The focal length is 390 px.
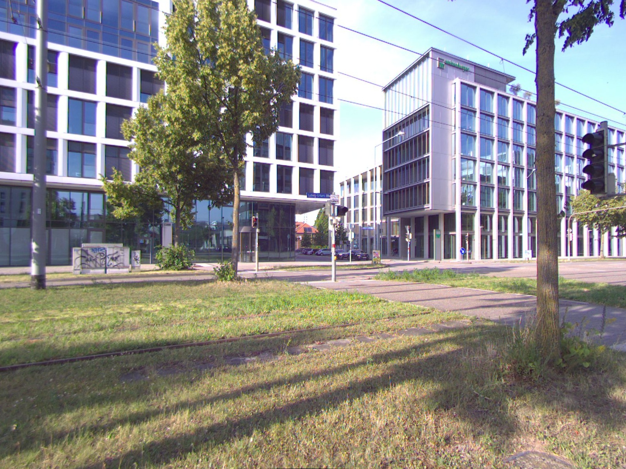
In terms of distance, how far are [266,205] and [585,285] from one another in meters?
33.4

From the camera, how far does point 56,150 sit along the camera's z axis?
100ft

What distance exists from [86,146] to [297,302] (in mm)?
31148

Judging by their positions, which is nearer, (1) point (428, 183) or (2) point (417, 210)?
(1) point (428, 183)

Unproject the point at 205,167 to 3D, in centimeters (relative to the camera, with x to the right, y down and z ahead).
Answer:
(-660, -394, 2363)

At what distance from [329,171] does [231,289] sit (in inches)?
1329

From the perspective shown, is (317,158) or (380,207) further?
(380,207)

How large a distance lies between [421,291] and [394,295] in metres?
1.16

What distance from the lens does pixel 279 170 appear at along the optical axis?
40734 mm

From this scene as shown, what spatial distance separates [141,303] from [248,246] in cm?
3118

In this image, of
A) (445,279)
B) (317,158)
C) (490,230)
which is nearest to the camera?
(445,279)

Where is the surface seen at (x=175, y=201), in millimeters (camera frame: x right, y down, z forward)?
(-8334, -1912, 23320)

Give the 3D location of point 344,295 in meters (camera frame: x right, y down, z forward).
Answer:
(0.77, 1.43, 9.33)

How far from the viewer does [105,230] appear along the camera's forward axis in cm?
3432

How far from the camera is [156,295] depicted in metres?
10.2

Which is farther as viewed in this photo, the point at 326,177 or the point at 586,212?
the point at 586,212

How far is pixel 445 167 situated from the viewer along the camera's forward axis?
54.8m

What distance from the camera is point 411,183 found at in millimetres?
58228

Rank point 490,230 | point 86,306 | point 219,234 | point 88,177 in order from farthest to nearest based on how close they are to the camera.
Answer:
1. point 490,230
2. point 219,234
3. point 88,177
4. point 86,306

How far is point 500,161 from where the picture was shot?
6006 cm

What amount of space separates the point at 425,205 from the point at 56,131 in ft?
143

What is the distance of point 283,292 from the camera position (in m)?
10.3

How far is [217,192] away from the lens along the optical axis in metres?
24.3
